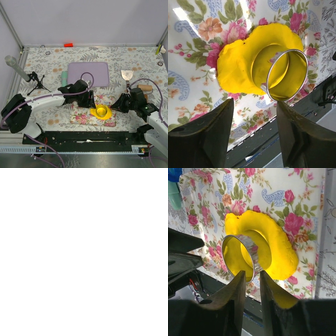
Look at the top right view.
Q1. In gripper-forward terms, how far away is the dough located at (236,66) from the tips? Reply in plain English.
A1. The approach-axis offset between the TCP and the dough located at (236,66) is 0.052 m.

